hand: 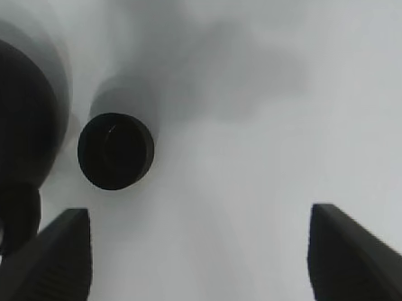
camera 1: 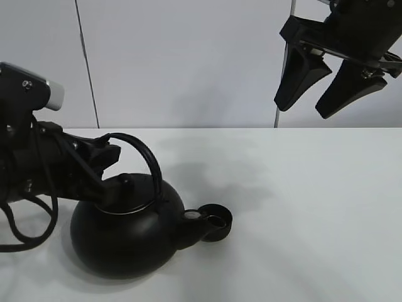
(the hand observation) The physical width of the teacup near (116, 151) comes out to 50 mm.
